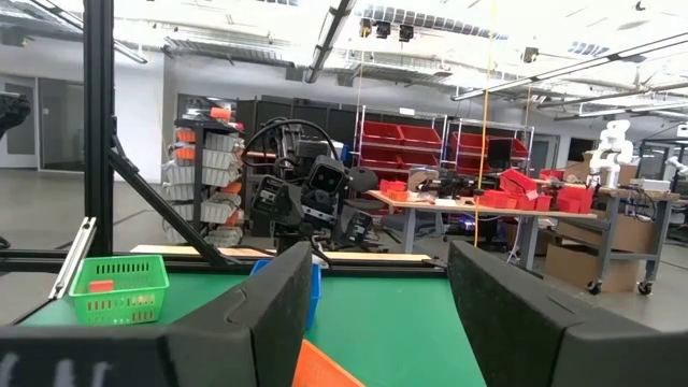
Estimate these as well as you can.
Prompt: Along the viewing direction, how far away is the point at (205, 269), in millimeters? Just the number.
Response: 676

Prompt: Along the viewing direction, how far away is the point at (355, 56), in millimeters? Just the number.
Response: 4650

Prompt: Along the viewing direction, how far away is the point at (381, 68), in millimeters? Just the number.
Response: 4639

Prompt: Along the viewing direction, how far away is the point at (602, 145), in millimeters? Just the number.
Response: 3086

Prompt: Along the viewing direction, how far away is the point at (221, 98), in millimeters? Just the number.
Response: 4753

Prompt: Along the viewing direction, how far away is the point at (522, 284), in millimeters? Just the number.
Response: 73

